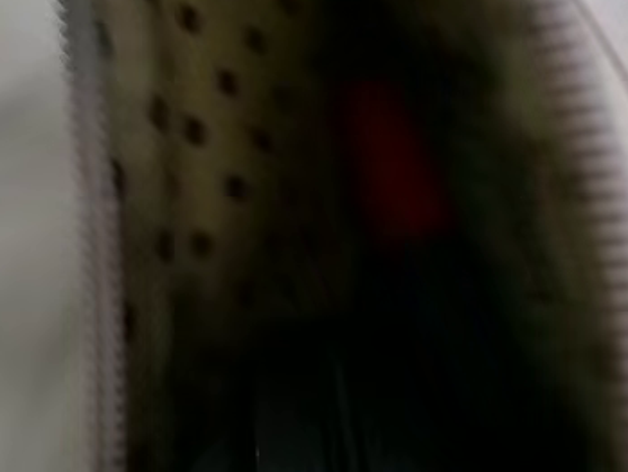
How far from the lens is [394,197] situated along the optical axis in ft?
0.325

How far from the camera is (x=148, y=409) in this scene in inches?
2.82

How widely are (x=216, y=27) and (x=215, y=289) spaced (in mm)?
35

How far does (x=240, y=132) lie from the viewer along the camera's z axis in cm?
9.8

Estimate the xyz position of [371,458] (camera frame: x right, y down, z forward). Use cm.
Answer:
(0.5, 2.0, 6.4)

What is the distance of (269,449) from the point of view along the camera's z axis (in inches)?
2.55

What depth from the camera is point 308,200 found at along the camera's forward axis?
0.105 metres

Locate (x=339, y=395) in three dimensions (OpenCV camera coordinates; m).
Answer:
(0.002, 0.016, 0.070)

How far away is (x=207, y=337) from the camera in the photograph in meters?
0.085

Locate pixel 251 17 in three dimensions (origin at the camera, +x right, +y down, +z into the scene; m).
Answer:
(-0.009, -0.030, 0.101)

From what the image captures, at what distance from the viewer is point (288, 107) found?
105 millimetres

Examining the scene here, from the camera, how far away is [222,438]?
0.066 m

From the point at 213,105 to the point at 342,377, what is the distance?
0.137 feet

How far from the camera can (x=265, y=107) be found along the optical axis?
0.335 ft
